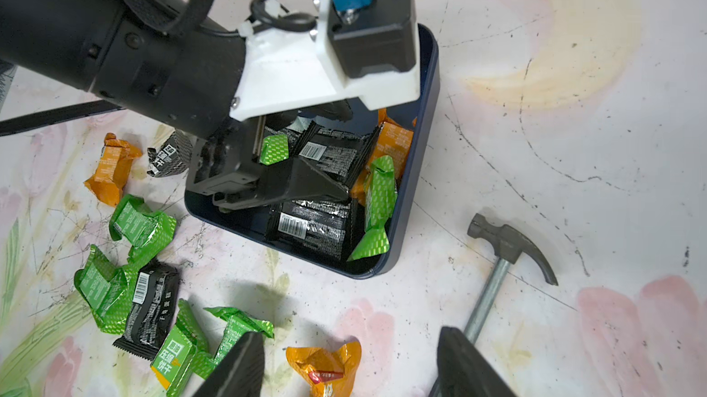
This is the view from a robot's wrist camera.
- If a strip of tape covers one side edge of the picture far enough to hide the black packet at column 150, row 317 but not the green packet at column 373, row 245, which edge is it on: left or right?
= left
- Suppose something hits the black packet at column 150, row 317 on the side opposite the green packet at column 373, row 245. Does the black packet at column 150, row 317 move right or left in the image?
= right
